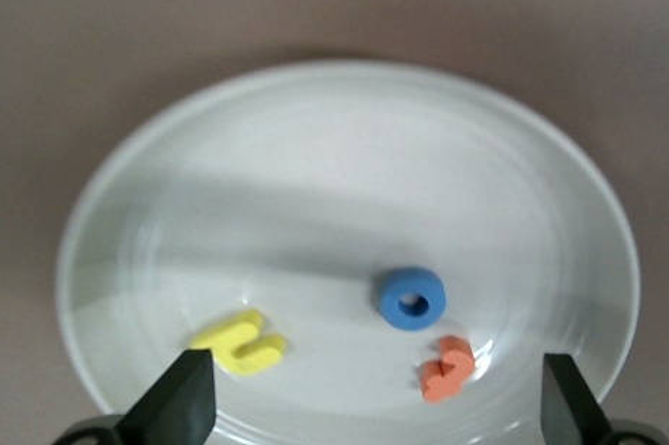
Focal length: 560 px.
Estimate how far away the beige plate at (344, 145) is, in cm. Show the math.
True size ≈ 19.4 cm
Edges: (55, 284), (640, 284)
Size in the image = 640 - 55 = 585 px
Depth = focal length × true size / size in the image = 560 × 19.4 / 585 = 18.6 cm
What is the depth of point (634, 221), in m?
0.21
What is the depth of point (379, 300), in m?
0.22
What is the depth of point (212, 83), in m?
0.18
